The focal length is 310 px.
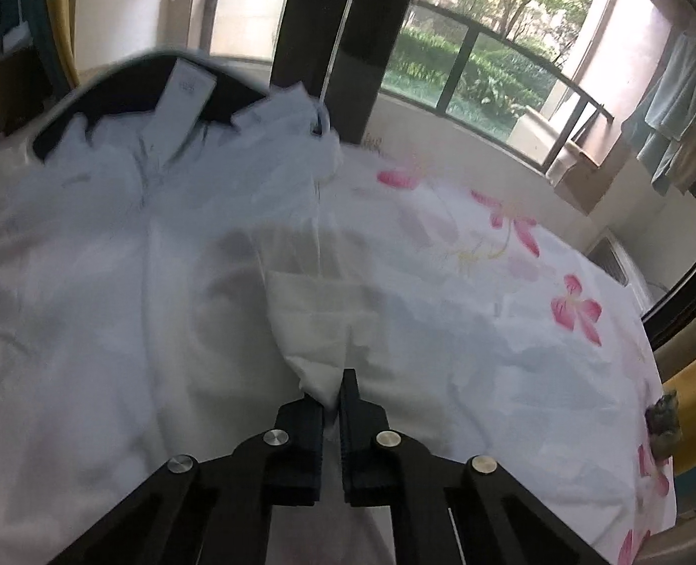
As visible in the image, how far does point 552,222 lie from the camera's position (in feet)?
5.143

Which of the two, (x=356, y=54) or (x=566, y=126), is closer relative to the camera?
(x=356, y=54)

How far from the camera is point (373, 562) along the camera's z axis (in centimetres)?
8.2

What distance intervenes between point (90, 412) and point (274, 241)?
0.136 meters

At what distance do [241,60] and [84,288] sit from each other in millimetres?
1899

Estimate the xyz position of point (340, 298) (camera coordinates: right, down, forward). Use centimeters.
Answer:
(-0.4, 0.8, 16.4)

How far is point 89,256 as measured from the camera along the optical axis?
135 mm

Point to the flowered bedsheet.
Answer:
[558,280]

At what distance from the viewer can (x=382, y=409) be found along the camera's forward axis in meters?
0.093

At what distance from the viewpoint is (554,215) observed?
1.539 m

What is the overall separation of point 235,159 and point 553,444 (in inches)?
11.32

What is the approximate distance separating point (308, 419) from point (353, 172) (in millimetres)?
240

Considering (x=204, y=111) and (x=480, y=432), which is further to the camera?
(x=204, y=111)

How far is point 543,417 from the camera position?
0.154 metres

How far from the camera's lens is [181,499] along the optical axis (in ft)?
0.157

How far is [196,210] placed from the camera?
0.175m

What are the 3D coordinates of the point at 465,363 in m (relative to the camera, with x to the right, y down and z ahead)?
(0.069, 0.046, 0.165)

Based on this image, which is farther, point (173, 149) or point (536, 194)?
point (536, 194)
